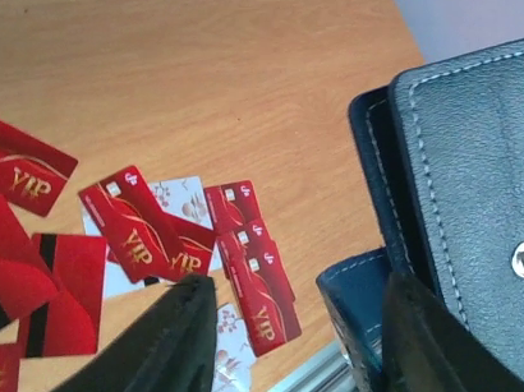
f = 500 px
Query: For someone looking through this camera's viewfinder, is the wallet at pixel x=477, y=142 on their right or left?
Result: right
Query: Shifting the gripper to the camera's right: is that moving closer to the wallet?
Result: yes
